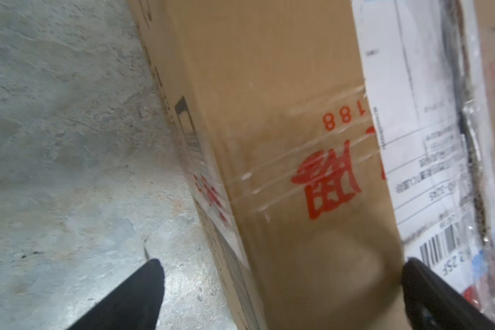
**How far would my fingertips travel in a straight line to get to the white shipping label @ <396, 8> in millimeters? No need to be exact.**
102 millimetres

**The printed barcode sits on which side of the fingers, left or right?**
Right

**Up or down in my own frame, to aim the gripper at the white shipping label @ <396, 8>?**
Up

